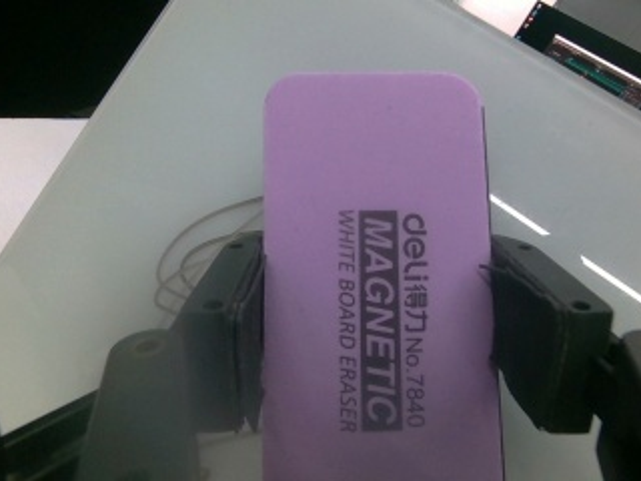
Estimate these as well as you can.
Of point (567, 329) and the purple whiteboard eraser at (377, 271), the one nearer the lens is point (567, 329).
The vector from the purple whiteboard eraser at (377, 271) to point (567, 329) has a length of 3 cm.
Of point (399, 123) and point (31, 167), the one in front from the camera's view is point (399, 123).
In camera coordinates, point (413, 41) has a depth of 14 cm.
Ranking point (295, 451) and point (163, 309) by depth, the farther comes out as point (163, 309).
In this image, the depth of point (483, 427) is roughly 8 cm.
